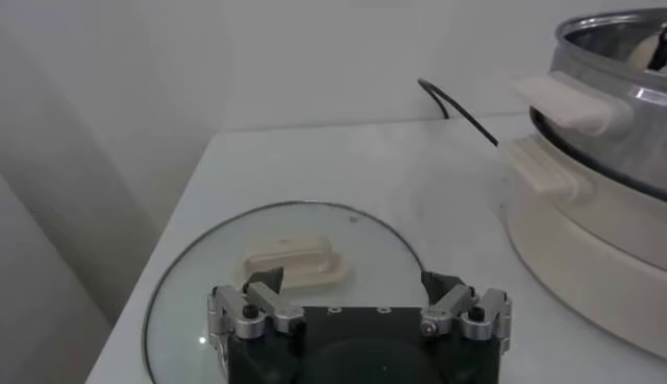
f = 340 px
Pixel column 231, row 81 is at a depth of 595 mm.
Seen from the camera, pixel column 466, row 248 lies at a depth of 395 mm.
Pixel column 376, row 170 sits 526 mm from the camera.
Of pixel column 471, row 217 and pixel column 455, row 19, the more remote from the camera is pixel column 455, row 19.
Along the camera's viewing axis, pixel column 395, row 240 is 399 mm out.
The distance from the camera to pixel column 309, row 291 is 344 mm.
